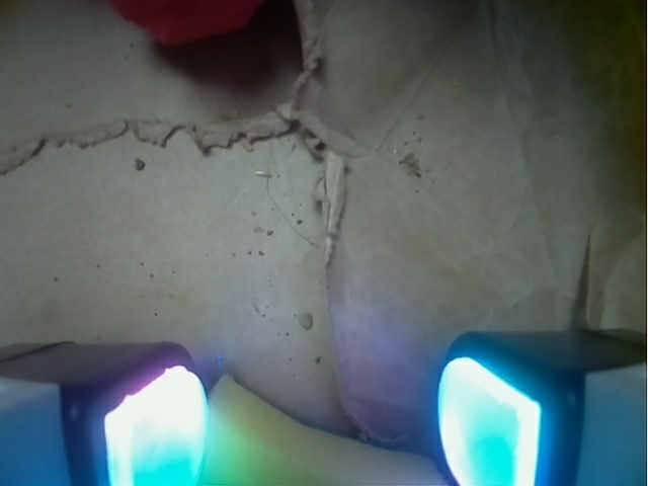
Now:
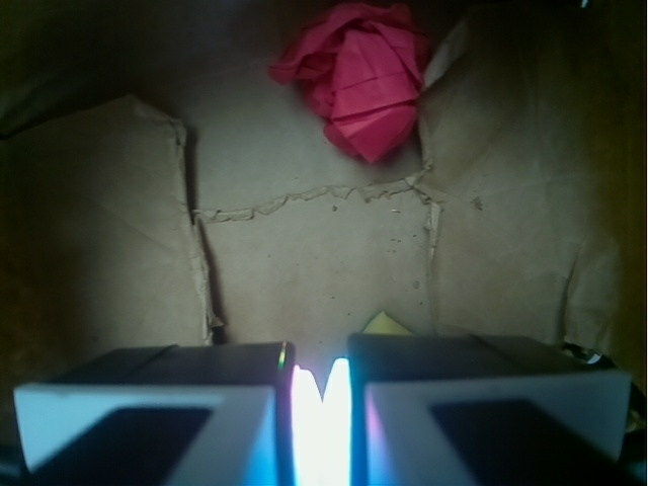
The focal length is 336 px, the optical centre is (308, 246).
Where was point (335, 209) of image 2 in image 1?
[141, 165]
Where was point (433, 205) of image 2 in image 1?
[331, 156]
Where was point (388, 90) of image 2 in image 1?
out of view
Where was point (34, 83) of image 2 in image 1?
out of view
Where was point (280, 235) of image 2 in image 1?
[25, 216]
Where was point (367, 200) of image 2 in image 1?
[205, 152]
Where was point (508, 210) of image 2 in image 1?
[464, 177]
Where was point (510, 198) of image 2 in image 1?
[466, 158]
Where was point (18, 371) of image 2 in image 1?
out of view
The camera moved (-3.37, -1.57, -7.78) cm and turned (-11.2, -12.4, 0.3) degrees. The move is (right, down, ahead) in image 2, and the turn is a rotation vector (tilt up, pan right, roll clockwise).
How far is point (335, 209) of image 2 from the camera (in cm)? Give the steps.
In image 1: (141, 165)
Lens distortion: small
With the camera's turn undone = (141, 165) rotated by (11.2, 12.4, -0.3) degrees = (216, 102)
Shift in x = 216 - 335 = -119 px
Pixels from centre = 216 - 308 = -92 px
Depth = (focal length · move right - pixels from centre · move ahead) / shift = (336 · (-3.37) - (-92) · (-7.78)) / (-119) = (-1132.32 - 715.76) / (-119) = -1848.08 / (-119) = 15.5 cm
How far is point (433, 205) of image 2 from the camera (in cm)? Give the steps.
In image 1: (331, 156)
Lens distortion: small
With the camera's turn undone = (331, 156) rotated by (11.2, 12.4, -0.3) degrees = (411, 75)
Shift in y = 75 - 205 = -130 px
Pixels from centre = 75 - 246 = -171 px
Depth = (focal length · move down - pixels from centre · move ahead) / shift = (336 · (-1.57) - (-171) · (-7.78)) / (-130) = (-527.52 - 1330.38) / (-130) = -1857.9 / (-130) = 14.3 cm
